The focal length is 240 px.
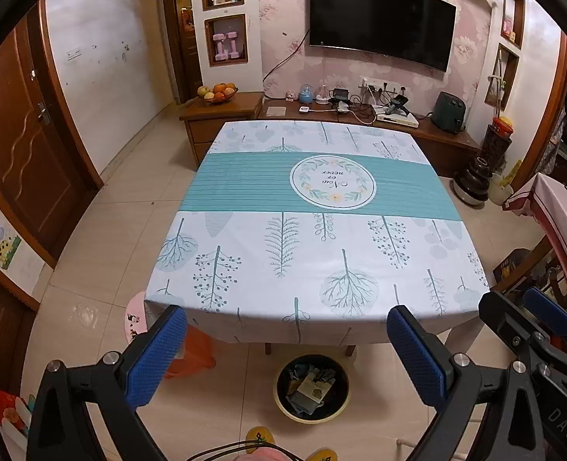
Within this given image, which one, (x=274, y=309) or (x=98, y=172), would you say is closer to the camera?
(x=274, y=309)

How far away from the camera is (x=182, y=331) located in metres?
0.105

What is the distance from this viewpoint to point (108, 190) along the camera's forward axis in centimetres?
165.2

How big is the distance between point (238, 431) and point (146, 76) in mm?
3299

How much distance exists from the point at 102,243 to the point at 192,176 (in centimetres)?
82.9

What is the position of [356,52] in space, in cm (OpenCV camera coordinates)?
(53.1, -131.8, 135.3)

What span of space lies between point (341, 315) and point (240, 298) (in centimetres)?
16.0

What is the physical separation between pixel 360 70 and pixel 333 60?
22.2 centimetres

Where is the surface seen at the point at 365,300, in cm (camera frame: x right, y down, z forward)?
(13.2, 11.1, 35.8)

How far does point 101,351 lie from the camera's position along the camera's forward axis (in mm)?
842

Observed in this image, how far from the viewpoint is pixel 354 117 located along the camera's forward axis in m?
1.480

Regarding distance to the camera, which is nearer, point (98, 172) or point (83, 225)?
point (83, 225)

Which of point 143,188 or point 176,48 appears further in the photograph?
point 176,48

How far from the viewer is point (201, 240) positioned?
441 mm

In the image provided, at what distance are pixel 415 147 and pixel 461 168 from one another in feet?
4.499

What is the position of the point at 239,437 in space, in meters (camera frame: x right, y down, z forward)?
(-0.172, 0.797, 0.662)

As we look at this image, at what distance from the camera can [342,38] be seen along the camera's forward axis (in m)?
1.240

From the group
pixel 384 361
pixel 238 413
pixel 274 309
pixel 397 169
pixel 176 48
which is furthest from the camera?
pixel 176 48

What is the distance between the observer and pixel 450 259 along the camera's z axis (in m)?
0.400

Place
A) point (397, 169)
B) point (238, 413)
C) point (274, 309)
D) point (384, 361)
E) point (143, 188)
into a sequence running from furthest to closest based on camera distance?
point (143, 188), point (384, 361), point (238, 413), point (397, 169), point (274, 309)

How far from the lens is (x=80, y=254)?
4.010 feet

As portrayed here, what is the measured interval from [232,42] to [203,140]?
0.779 metres

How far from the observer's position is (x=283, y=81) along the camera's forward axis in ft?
5.250
